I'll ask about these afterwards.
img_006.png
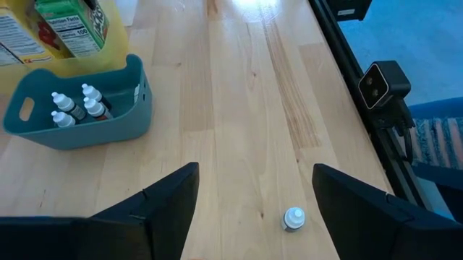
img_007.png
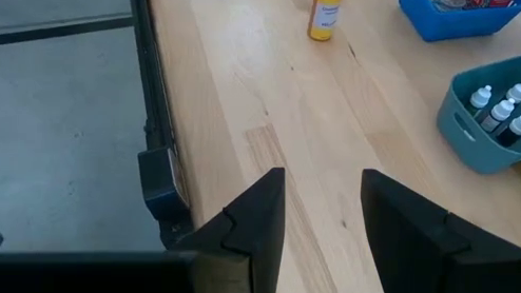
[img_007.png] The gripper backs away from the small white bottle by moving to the left.
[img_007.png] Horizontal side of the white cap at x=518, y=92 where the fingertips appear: left
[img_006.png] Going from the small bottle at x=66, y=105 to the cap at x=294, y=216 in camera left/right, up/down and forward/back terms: 26.7 centimeters right, 10.9 centimeters down and 9.2 centimeters back.
